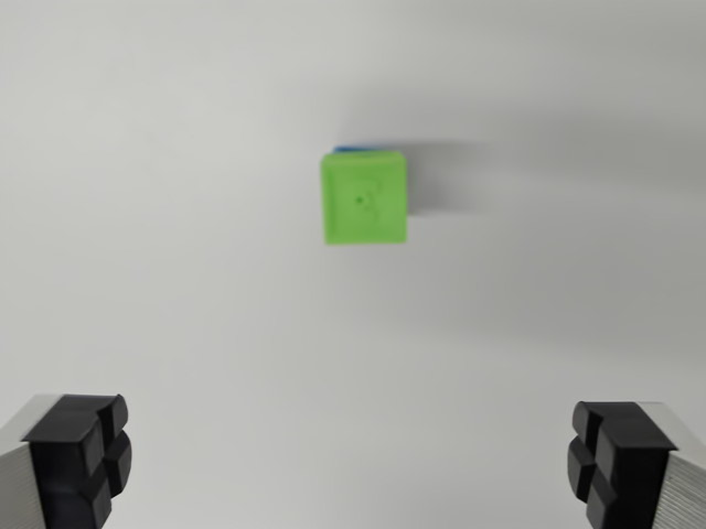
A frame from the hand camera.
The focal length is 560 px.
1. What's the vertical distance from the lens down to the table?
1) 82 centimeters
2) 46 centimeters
2
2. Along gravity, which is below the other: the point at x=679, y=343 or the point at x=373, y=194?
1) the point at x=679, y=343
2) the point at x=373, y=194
1
